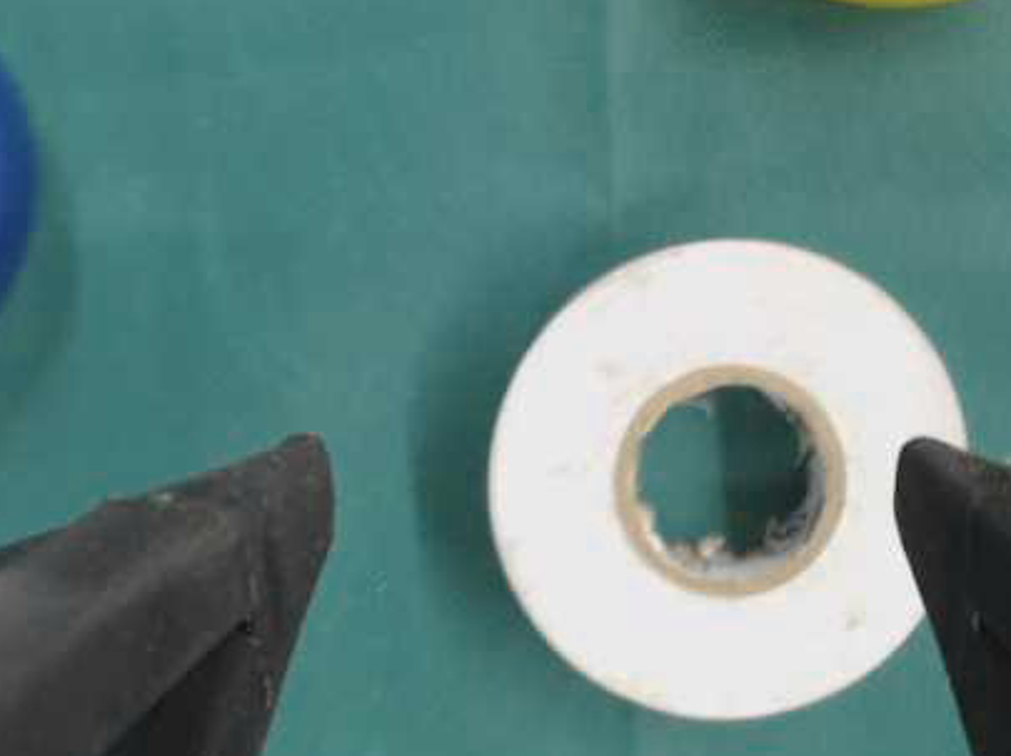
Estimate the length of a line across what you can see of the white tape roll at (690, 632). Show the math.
True size ≈ 7.5 cm
Edge pixels: (662, 710), (775, 245)
Apparent size = √((775 - 662)² + (710 - 245)²) = 479 px
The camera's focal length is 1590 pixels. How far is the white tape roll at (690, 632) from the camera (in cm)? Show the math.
Depth = focal length · true size / apparent size = 1590 · 7.5 / 479 = 24.9 cm
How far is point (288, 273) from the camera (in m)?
0.261
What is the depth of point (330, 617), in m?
0.266
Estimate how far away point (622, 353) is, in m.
0.246
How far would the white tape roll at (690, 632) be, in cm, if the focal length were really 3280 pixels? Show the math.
Depth = focal length · true size / apparent size = 3280 · 7.5 / 479 = 51.4 cm
